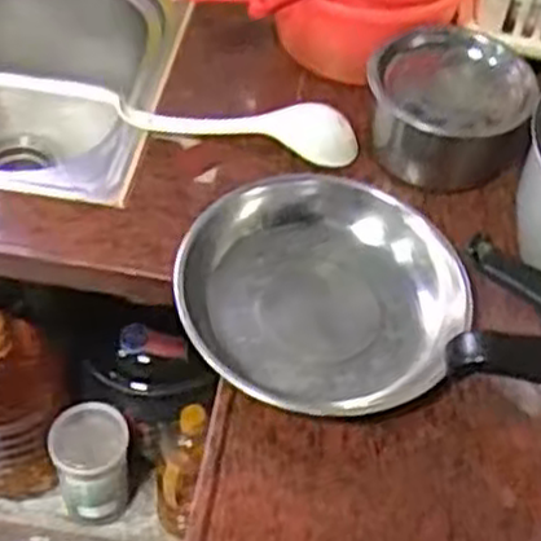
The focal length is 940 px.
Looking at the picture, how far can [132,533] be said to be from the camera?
142.0 cm

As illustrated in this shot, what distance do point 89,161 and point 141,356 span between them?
49.3cm

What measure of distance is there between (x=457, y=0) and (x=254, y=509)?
1.825 ft

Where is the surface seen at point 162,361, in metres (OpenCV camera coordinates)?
(-0.157, 0.131, 1.379)

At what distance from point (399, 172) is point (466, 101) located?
0.099m

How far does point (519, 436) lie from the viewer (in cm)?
72.5

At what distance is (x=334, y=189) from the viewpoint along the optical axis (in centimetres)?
81.0

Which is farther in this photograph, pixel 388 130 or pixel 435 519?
pixel 388 130

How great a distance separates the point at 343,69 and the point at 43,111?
1.426 ft

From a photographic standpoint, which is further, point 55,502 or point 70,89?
point 55,502

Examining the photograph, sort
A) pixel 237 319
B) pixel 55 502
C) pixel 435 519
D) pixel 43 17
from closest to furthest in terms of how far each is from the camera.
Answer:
pixel 435 519
pixel 237 319
pixel 43 17
pixel 55 502

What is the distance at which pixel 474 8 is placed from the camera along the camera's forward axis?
0.964m

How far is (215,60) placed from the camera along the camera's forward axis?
0.998 m

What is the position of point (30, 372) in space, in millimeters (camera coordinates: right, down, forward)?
(-319, 134, 1267)

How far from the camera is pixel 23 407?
49.76 inches

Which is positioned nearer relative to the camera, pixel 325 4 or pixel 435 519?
pixel 435 519

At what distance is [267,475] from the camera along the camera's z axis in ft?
2.242

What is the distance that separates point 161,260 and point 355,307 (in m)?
0.166

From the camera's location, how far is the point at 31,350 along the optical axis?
1.277m

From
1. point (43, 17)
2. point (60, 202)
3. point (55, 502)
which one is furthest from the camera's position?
point (55, 502)

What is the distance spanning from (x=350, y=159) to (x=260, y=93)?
16.6 centimetres

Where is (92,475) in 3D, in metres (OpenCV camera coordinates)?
(-0.242, 0.278, 1.307)

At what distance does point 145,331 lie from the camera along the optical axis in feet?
4.387
